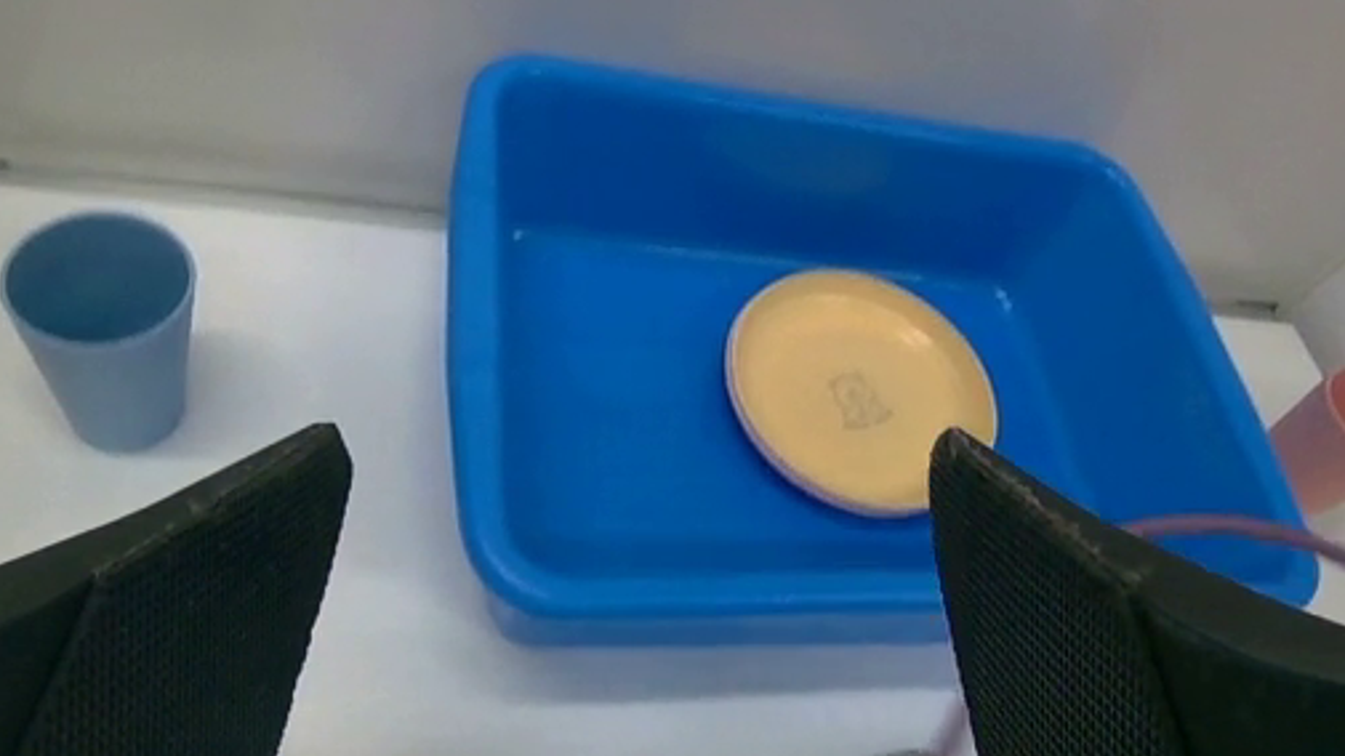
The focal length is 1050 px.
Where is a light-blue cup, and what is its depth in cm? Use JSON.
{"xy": [97, 288], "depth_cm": 57.0}
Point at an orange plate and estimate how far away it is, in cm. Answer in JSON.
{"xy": [848, 371], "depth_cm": 76.6}
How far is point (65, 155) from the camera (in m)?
0.705
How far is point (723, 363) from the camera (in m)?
0.758
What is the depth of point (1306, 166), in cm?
87.1
